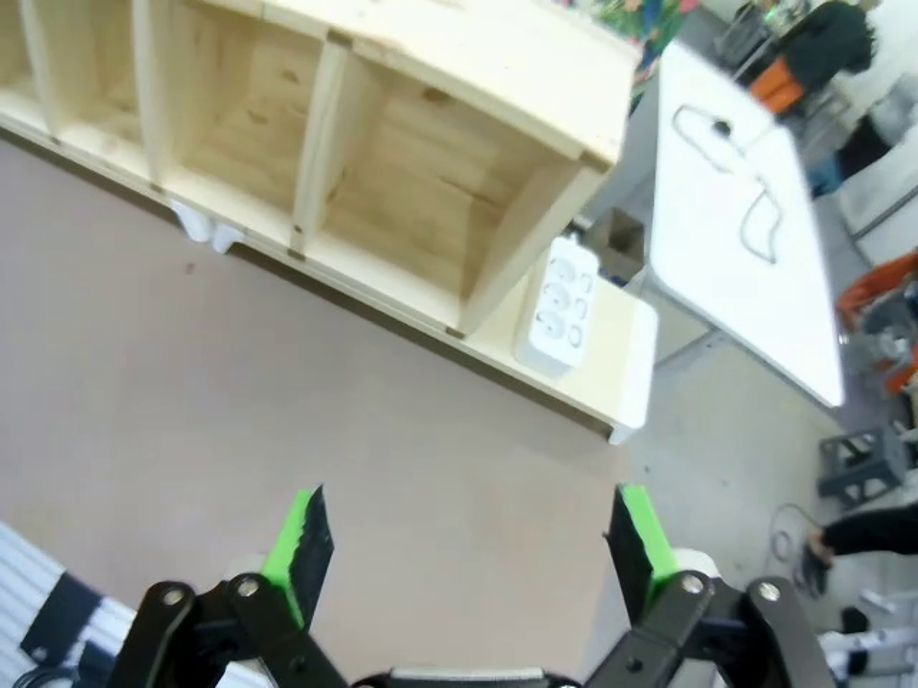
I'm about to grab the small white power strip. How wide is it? ~80 mm
